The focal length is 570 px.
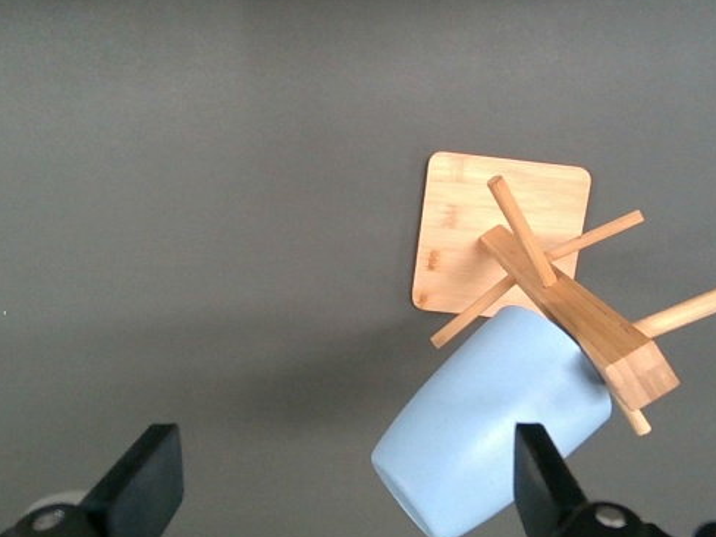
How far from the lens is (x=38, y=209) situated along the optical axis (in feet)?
1.924

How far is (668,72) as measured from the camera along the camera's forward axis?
53.5cm

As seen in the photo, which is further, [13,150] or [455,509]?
[13,150]

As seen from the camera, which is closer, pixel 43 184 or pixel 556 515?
pixel 556 515

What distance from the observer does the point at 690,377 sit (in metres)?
0.602

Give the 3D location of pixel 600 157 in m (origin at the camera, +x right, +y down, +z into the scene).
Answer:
(0.243, -0.111, 0.555)

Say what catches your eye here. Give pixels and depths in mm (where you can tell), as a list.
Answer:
- cup (495, 439): 259 mm
- rack (505, 223)

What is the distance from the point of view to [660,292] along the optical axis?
584 millimetres

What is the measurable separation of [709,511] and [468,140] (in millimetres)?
498

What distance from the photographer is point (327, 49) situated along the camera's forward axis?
542 millimetres

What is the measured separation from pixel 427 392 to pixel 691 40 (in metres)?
0.471

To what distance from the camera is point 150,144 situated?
56.8 cm

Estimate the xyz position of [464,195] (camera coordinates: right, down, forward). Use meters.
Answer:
(0.106, -0.072, 0.559)

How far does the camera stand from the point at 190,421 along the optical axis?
0.632 meters

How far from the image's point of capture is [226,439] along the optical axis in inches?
25.01

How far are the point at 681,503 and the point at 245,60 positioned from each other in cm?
67.0

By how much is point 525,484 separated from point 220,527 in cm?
60.7
